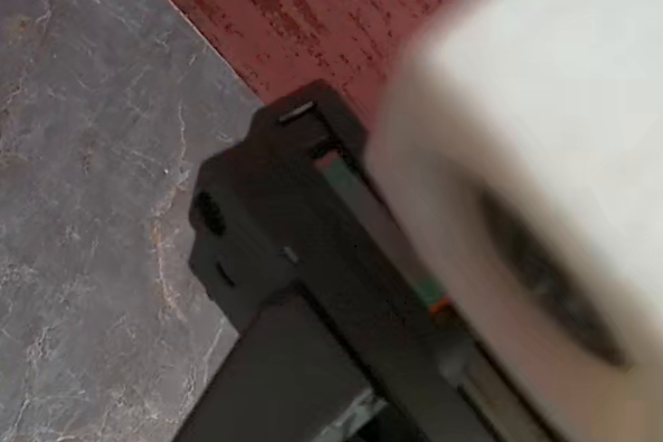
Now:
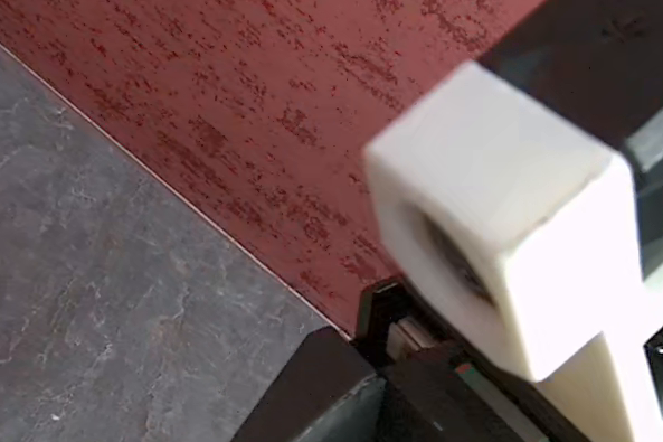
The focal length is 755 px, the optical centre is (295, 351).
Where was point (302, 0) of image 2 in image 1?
out of view
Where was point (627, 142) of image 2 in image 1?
moved
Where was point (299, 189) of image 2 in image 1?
out of view
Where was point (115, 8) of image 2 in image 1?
out of view
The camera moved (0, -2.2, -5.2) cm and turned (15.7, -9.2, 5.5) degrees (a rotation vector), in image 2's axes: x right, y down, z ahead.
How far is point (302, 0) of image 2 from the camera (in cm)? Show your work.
Match in image 1: out of view, so can't triangulate
Depth by eye ≈ 66.2 cm
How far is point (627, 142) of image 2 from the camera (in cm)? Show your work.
Match in image 1: it moved, so can't triangulate
Depth by eye ≈ 9.1 cm
